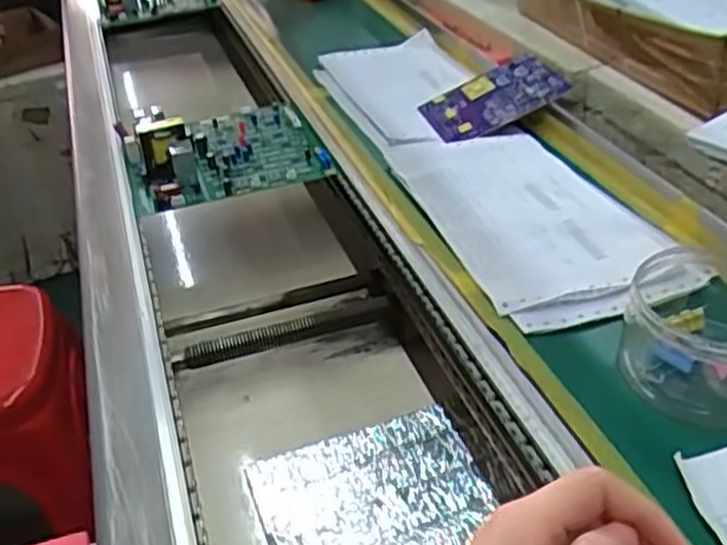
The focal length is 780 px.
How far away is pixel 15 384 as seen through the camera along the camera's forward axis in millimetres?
972

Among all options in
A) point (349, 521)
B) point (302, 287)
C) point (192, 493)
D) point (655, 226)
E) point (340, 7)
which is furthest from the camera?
point (340, 7)

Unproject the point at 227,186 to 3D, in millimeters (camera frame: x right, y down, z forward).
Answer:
(-125, -79, 712)

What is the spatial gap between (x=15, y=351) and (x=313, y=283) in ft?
1.840

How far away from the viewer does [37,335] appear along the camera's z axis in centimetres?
106.0

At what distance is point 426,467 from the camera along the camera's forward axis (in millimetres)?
546

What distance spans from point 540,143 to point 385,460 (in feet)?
1.041

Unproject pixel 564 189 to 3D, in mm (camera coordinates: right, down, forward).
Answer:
(160, -66, 624)

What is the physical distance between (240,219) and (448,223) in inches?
9.83

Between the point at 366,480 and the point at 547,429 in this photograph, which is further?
the point at 366,480

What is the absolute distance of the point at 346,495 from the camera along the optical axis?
532 mm

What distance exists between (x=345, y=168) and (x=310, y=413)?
0.227 m

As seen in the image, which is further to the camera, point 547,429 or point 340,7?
point 340,7

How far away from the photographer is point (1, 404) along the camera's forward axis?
913 mm

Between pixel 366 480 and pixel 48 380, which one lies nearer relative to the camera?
pixel 366 480

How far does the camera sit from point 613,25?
72.2 cm

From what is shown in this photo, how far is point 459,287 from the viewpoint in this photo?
1.746 feet

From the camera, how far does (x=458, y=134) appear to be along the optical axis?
0.727 meters

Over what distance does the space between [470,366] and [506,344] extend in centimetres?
2.8

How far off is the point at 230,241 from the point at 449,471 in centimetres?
37.6

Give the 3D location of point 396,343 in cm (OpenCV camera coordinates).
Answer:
(2.9, 6.2, 67.7)

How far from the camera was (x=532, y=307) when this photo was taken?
504 mm

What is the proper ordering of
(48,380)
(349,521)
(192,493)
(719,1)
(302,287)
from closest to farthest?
(192,493), (349,521), (302,287), (719,1), (48,380)
